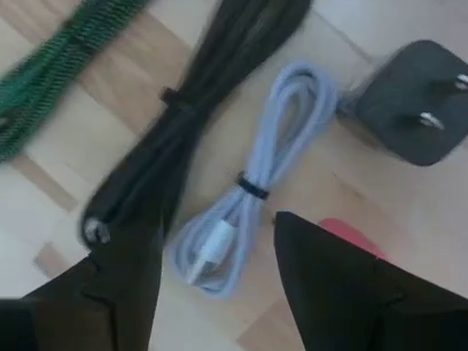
| alignment offset from the gripper's centerline to the black plug adapter (millimeters) | right: 62 and up: 31 |
| the black plug adapter ahead of fingertips along the gripper's pointing direction (millimeters) | 17 |
